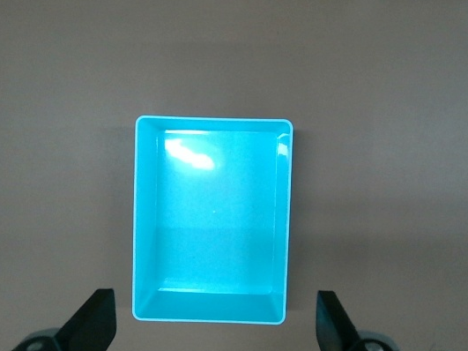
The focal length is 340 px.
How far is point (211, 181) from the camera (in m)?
0.63
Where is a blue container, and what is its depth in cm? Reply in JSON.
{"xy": [213, 176], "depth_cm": 62.7}
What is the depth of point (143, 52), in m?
0.62
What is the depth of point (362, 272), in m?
0.64
